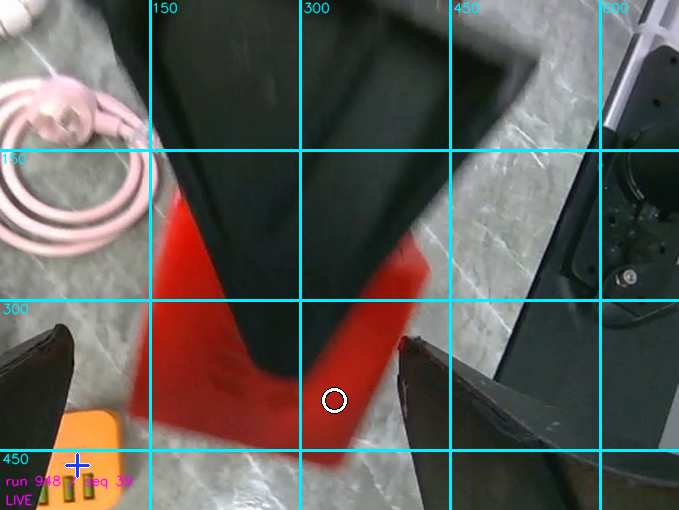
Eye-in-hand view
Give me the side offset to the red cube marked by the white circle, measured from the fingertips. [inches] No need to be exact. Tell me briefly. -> 1 inch right or so.
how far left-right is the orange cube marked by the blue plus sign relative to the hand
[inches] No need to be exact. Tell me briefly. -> Roughly 3 inches left.
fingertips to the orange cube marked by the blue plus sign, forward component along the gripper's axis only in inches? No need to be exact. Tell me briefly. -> 1 inch.
